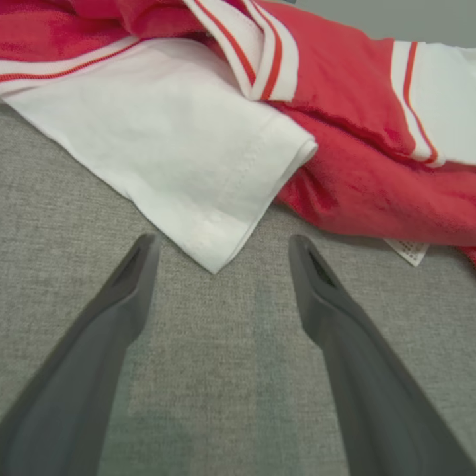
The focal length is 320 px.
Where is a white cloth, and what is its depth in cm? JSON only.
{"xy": [197, 151], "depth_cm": 12.5}
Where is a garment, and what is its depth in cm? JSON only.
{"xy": [426, 172], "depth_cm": 14.0}
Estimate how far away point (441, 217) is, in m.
0.133
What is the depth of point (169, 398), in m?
0.109
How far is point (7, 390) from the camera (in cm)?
9.8
